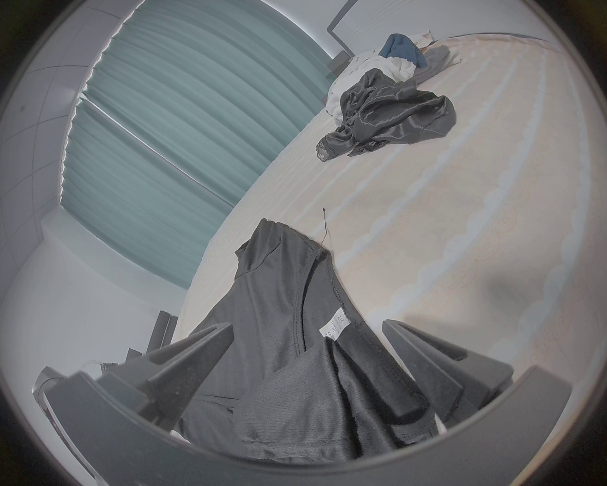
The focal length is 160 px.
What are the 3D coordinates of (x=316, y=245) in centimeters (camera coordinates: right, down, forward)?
(1.9, 0.3, 21.9)

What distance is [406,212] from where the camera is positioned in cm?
15.1

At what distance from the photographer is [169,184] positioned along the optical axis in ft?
4.40

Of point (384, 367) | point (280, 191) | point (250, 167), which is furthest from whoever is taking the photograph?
point (250, 167)

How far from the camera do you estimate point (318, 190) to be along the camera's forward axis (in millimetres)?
320

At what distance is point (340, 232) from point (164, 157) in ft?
6.14

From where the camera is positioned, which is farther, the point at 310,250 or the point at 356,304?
the point at 310,250

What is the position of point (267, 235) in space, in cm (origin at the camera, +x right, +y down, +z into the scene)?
(-7.8, -1.6, 35.4)

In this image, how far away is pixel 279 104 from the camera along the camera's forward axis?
1184 mm

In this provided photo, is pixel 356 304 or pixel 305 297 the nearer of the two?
pixel 356 304

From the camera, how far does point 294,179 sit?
18.58 inches

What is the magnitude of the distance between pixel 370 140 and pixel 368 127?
0.082ft

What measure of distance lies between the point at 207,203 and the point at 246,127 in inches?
33.91

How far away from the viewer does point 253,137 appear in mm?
1303

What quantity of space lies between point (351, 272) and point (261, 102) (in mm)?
1645

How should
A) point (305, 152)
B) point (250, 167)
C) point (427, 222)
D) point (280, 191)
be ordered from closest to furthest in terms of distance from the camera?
point (427, 222) < point (280, 191) < point (305, 152) < point (250, 167)

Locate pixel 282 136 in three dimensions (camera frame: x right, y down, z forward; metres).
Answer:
(-0.195, -0.987, 1.355)

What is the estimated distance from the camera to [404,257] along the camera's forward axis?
13.2 cm

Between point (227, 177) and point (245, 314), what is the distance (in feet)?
5.12

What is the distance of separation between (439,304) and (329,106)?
0.49 meters

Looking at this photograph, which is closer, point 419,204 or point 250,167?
point 419,204

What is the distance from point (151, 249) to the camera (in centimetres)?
167.0

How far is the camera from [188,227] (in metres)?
1.67
